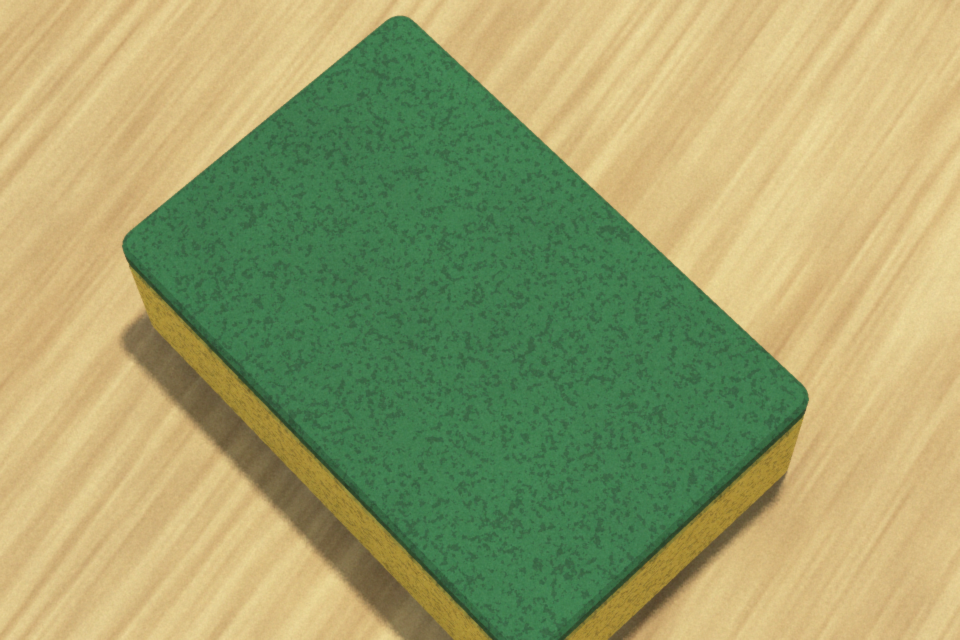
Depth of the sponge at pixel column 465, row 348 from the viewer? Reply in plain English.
In this image, the depth of the sponge at pixel column 465, row 348 is roughly 42.9 cm.

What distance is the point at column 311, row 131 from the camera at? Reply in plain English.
The camera's distance to the point at column 311, row 131 comes out to 44.7 cm.

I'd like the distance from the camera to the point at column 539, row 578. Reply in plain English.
The camera's distance to the point at column 539, row 578 comes out to 41.3 cm.

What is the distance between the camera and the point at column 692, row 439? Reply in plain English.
Judging by eye, the point at column 692, row 439 is 42.2 cm from the camera.

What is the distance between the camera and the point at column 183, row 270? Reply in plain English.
From where the picture was taken, the point at column 183, row 270 is about 43.6 cm away.

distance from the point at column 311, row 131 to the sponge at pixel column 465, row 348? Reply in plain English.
A string stretched from the point at column 311, row 131 to the sponge at pixel column 465, row 348 would measure 5.3 cm.

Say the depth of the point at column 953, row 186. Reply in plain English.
The point at column 953, row 186 appears at a camera distance of 48.1 cm.

